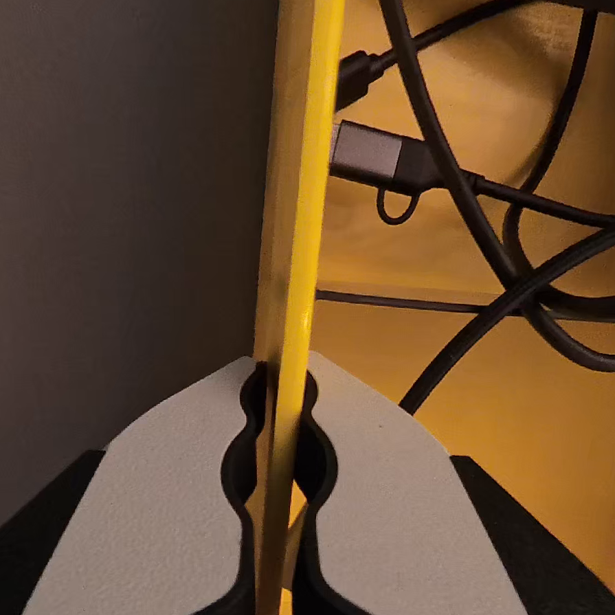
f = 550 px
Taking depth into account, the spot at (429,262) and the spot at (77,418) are 13.9 cm apart.
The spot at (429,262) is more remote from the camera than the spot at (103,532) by 13.9 cm.
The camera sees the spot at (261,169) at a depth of 19.8 cm.
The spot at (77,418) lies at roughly 18.8 cm from the camera.
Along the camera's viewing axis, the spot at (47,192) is 18.1 cm out.
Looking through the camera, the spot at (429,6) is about 20.1 cm away.
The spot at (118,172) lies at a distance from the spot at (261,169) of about 4.7 cm.
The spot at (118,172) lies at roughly 18.6 cm from the camera.
